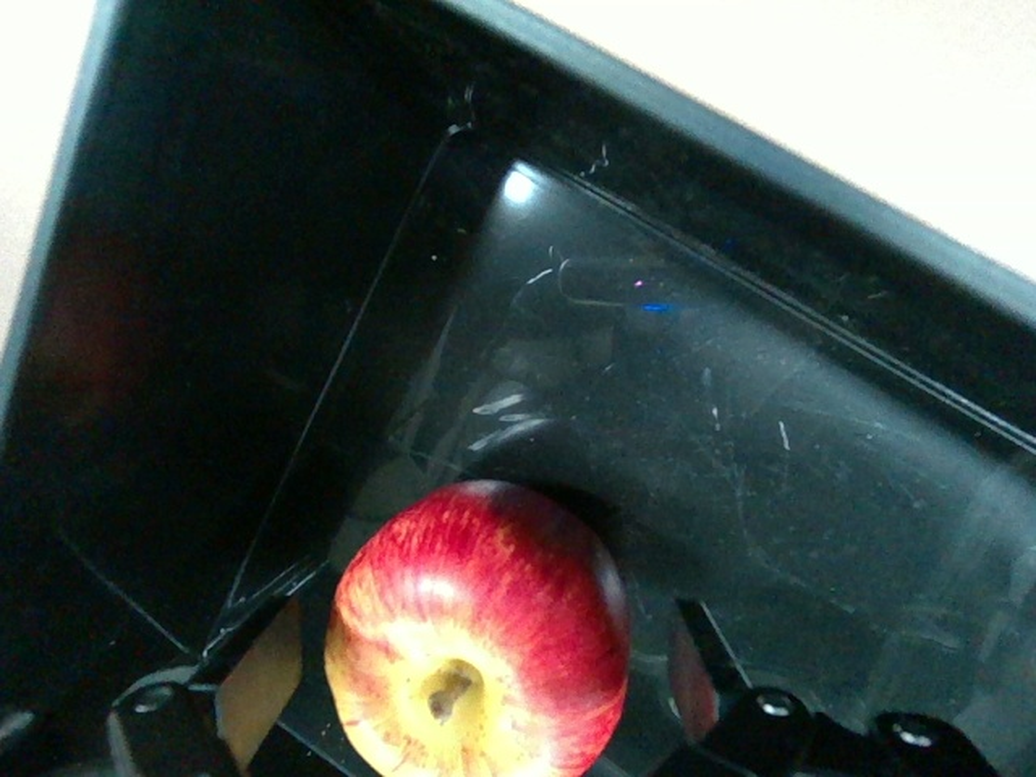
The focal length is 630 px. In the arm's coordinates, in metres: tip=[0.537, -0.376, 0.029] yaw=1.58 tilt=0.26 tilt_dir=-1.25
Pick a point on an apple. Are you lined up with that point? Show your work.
Apple: at (478, 633)
Spot straight below the gripper: (483, 632)
Gap right in the image ~ 0.010 m
Gap up in the image ~ 0.019 m
Image right, in the arm's axes = (cos(yaw), sin(yaw)) = (cos(1.58), sin(1.58)) = (-0.009, 1.000)
Image up, in the arm's axes = (-sin(yaw), cos(yaw)) = (-1.000, -0.009)
Move = gap right * image right + gap up * image up = 0.010 * (-0.009, 1.000) + 0.019 * (-1.000, -0.009) = (-0.019, 0.010) m
New position = tip + move = (0.537, -0.376) + (-0.019, 0.010) = (0.518, -0.366) m
Length of the move = sqrt((-0.019)**2 + 0.010**2) = 0.021 m
Lined up (within 0.02 m)? 0.021 >= 0.02, so no
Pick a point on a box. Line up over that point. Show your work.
Box: at (245, 292)
Spot straight below the gripper: (483, 632)
Gap right in the image ~ -0.046 m
Gap up in the image ~ 0.088 m
Image right, in the arm's axes = (cos(yaw), sin(yaw)) = (cos(1.58), sin(1.58)) = (-0.009, 1.000)
Image up, in the arm's axes = (-sin(yaw), cos(yaw)) = (-1.000, -0.009)
Move = gap right * image right + gap up * image up = -0.046 * (-0.009, 1.000) + 0.088 * (-1.000, -0.009) = (-0.088, -0.047) m
New position = tip + move = (0.537, -0.376) + (-0.088, -0.047) = (0.449, -0.423) m
Length of the move = sqrt((-0.088)**2 + (-0.047)**2) = 0.100 m
Lined up already (within 0.02 m)? 0.100 >= 0.02, so no
